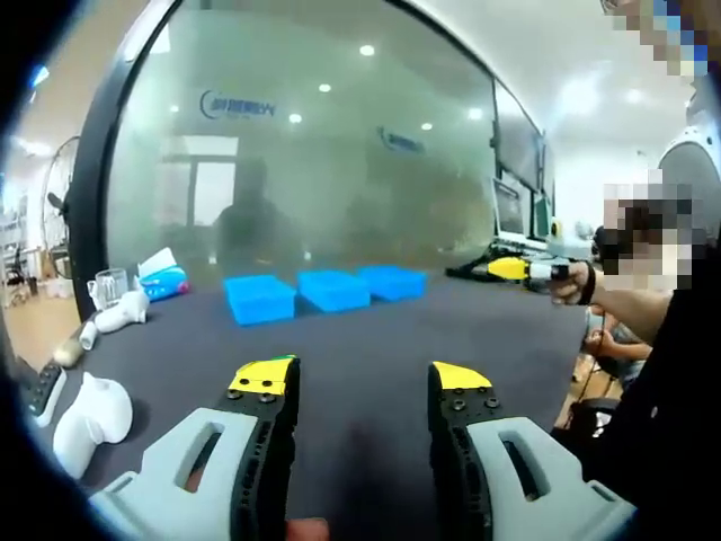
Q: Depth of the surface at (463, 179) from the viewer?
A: The camera is separated from the surface at (463, 179) by 43.2 in.
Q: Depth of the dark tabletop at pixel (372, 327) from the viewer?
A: The camera is separated from the dark tabletop at pixel (372, 327) by 17.7 in.
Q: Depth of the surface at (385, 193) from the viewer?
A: The camera is separated from the surface at (385, 193) by 33.6 in.
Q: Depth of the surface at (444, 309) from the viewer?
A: The camera is separated from the surface at (444, 309) by 21.8 in.
